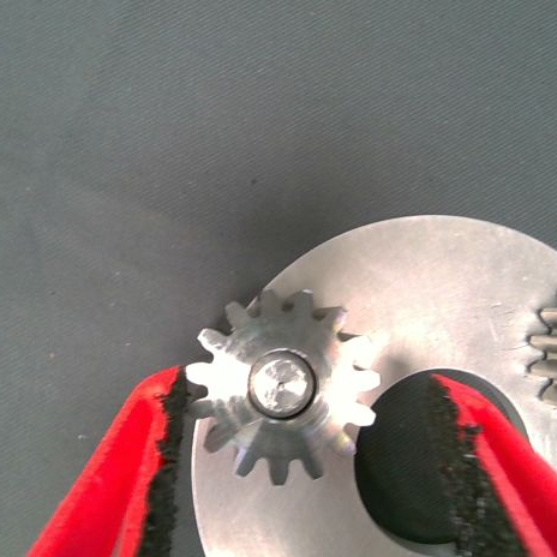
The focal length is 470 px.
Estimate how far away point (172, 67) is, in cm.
13.2
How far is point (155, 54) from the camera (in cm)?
13.2
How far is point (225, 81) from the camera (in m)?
0.13
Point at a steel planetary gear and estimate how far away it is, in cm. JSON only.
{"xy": [283, 379], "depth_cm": 9.1}
